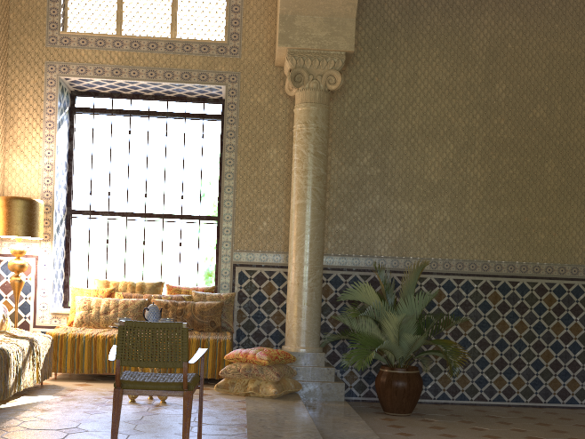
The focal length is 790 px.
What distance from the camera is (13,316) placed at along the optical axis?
13.2m

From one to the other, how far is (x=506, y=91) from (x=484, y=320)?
13.2 ft

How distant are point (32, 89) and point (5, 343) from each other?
552 centimetres

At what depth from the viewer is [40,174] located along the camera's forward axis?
13.4 m

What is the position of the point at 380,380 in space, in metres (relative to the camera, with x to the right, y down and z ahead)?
(1.38, 2.51, 12.09)

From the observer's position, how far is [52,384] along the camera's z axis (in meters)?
11.3

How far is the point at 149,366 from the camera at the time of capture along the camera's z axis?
22.9 feet

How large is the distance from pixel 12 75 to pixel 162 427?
778 cm

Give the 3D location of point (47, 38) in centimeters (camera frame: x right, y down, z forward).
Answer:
(-413, -302, 1363)

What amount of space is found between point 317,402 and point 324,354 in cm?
86

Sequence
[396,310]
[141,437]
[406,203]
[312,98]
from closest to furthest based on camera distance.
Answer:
[141,437]
[396,310]
[312,98]
[406,203]

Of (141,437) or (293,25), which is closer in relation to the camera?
(141,437)

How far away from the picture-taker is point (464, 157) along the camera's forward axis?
13.9 meters

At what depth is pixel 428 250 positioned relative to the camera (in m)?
13.8

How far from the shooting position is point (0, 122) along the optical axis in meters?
13.2

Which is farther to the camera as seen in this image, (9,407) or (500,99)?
(500,99)

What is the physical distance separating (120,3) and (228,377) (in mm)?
6910

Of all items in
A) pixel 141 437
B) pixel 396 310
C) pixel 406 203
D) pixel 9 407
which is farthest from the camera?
pixel 406 203

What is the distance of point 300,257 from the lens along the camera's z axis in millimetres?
12696

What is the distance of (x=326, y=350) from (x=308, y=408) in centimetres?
230

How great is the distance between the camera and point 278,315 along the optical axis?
44.3 feet

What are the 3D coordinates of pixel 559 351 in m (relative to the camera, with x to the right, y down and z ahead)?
(4.72, 2.33, 13.76)
